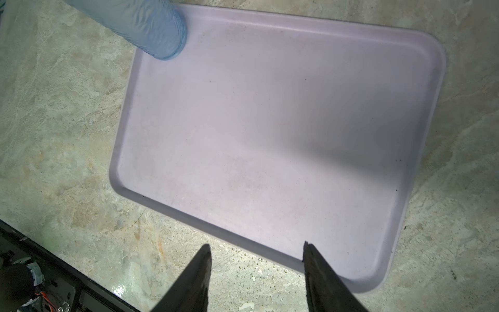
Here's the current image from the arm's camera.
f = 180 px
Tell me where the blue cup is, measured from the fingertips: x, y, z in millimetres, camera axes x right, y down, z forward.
(-119, -182, 97)
